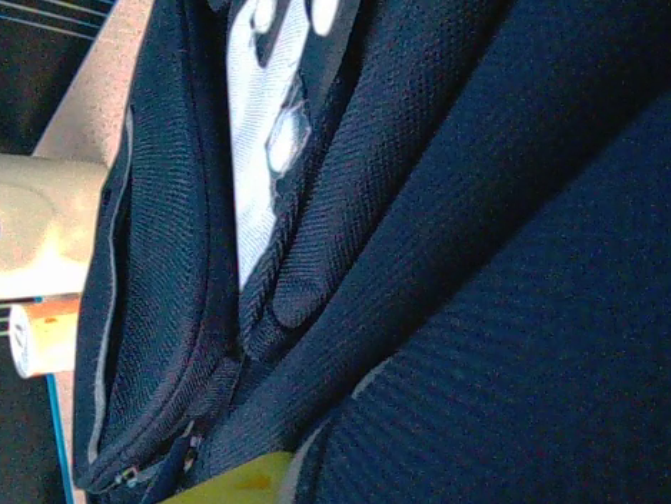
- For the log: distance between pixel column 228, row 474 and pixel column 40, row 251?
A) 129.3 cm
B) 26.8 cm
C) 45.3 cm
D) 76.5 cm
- C
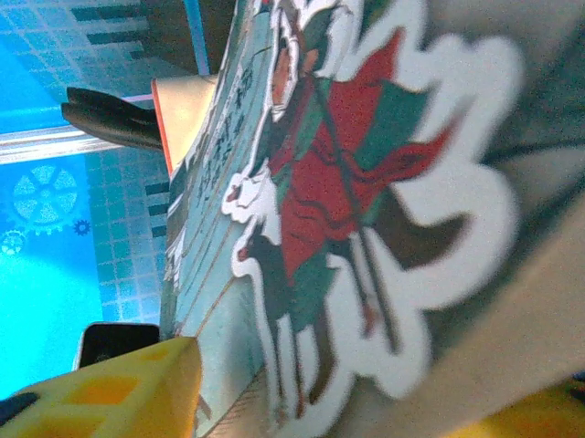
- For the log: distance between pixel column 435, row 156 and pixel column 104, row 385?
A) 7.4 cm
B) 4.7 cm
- A
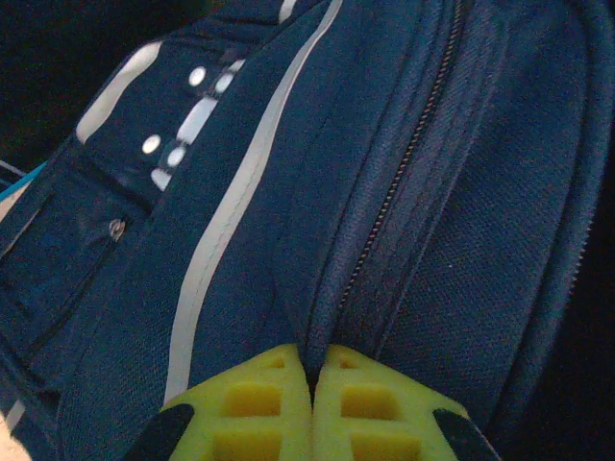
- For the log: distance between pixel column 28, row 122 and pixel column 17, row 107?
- 1.8 cm.
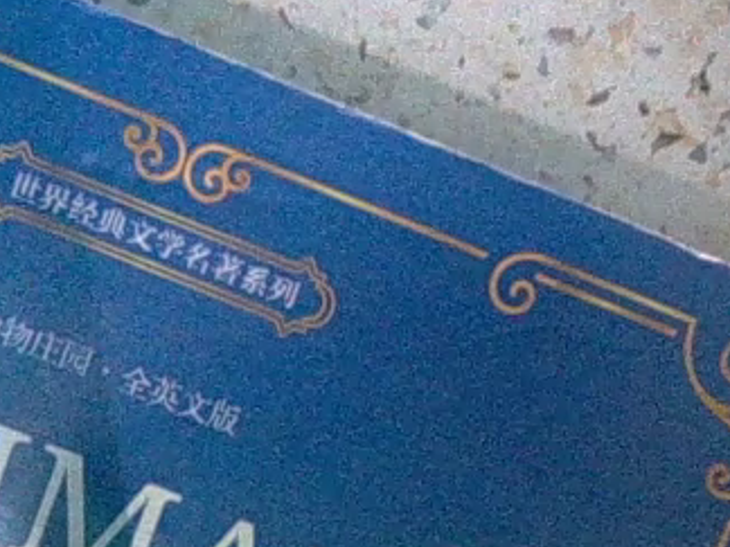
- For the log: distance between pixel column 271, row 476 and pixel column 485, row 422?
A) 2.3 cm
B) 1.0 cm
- A
